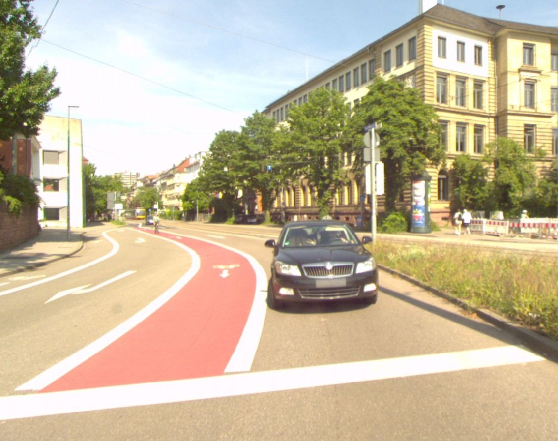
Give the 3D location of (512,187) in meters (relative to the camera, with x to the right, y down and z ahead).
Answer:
(19.04, -2.65, 34.25)

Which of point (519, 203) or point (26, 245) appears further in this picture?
point (519, 203)

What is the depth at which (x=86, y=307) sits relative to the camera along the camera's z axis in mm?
9266

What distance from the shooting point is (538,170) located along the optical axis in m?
34.2

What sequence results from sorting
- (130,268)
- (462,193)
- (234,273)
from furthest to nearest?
(462,193) > (130,268) > (234,273)

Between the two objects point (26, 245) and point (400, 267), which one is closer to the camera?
point (400, 267)

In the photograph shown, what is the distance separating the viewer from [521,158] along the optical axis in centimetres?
3500

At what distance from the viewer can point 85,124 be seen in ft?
198

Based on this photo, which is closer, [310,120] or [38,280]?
[38,280]

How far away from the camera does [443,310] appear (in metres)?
7.17

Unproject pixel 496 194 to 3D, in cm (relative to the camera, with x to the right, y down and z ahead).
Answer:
(1961, -225, 3793)

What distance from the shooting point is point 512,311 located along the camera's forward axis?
5.88 metres

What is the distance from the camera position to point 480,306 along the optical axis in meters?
6.42

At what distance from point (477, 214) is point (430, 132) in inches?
343

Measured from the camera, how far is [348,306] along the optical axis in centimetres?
797

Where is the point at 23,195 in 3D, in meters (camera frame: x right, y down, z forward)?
(-16.72, -1.67, 32.16)

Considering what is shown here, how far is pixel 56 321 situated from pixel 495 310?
718 centimetres

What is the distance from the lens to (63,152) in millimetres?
59530

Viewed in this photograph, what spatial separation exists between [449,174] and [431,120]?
10.4m

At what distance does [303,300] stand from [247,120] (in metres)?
59.0

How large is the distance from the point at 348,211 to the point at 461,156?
54.6 ft

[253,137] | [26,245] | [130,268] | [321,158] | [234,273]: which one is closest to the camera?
[234,273]

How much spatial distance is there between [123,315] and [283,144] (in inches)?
1535
